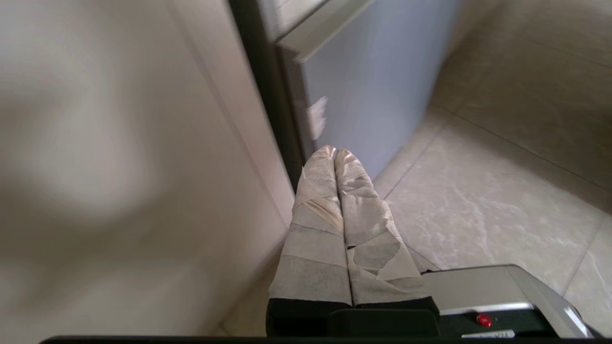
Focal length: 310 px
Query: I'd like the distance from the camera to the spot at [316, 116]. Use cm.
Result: ~56.4 centimeters
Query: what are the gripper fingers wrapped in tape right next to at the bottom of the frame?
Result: They're next to a silver and black device.
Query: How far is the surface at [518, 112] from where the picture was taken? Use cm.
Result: ~129.8 centimeters
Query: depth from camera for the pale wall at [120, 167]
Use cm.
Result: ~40.5 centimeters
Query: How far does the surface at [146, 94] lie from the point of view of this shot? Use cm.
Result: ~37.8 centimeters
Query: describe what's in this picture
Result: Two gripper fingers wrapped in pale tape point toward the edge of an open grey door or panel, with a pale upright surface on the left, a tiled floor on the right and part of a silver and black device at the bottom.
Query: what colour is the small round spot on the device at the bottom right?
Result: red
